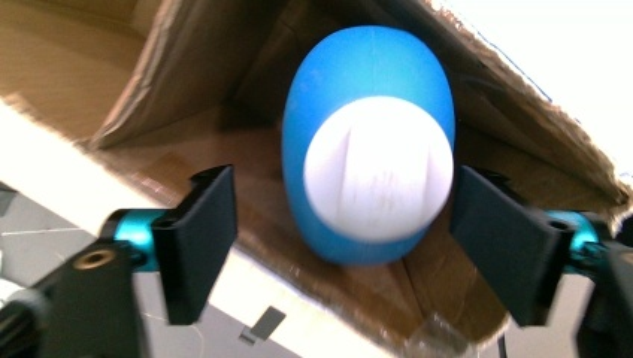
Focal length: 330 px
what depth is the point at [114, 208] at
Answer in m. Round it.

0.30

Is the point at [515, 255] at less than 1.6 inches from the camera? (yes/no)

No.

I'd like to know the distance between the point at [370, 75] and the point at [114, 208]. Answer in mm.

297

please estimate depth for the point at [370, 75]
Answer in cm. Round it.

9

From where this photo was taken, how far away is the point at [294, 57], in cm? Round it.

26

